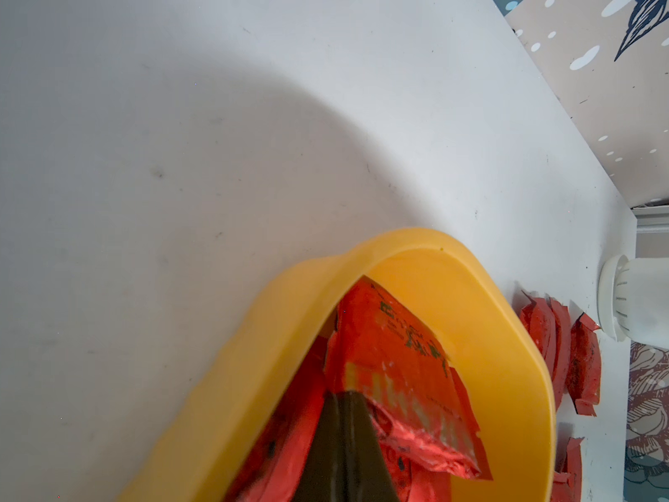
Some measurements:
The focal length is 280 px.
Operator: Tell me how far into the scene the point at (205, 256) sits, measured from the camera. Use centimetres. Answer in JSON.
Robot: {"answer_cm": 11.0}
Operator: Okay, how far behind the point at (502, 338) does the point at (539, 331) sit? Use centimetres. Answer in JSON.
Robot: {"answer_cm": 9.9}
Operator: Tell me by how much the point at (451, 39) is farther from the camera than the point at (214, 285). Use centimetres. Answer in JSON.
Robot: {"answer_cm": 8.5}
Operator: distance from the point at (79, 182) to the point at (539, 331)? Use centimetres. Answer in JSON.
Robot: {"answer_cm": 29.3}
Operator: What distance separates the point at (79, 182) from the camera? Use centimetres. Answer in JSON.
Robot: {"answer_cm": 9.0}
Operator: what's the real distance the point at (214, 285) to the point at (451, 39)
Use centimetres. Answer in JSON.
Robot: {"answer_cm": 22.1}
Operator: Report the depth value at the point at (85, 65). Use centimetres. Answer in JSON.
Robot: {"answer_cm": 9.1}
